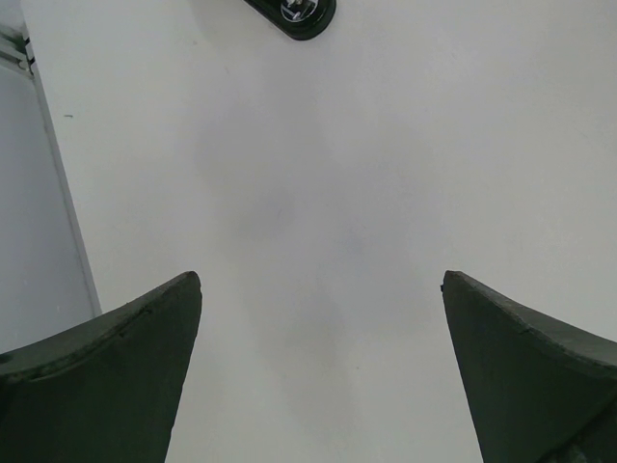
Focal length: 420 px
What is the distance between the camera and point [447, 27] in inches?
~9.6 inches
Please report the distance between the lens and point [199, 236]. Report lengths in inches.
~12.2 inches
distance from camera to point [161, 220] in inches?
~13.0 inches
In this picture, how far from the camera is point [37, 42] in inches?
~17.4 inches
